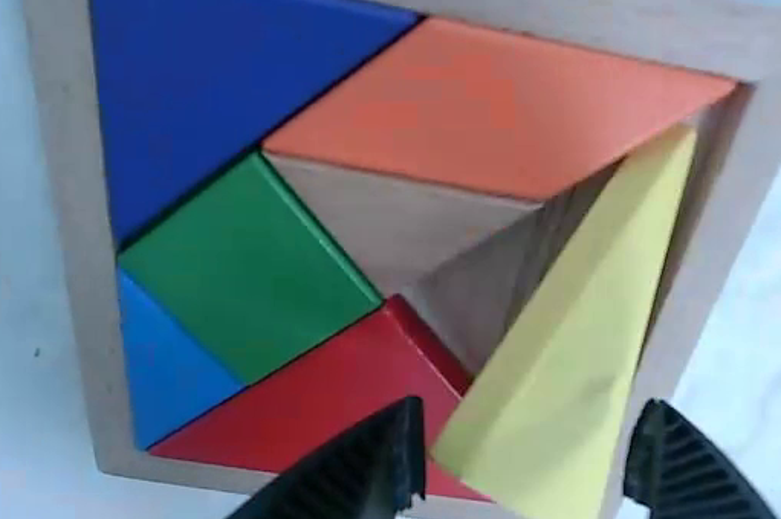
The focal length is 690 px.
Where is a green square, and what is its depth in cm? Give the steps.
Location: (239, 263)
Endpoints: (186, 203), (308, 348)
Size in the image = √((308 - 186)² + (348 - 203)²) = 189 px
Actual size ≈ 3.9 cm
Distance from the camera = focal length · actual size / size in the image = 690 · 3.9 / 189 = 14.2 cm
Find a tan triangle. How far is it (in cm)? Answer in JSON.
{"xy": [399, 228], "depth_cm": 13.3}
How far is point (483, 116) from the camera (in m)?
0.119
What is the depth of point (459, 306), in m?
0.146
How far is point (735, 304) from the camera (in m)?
0.144
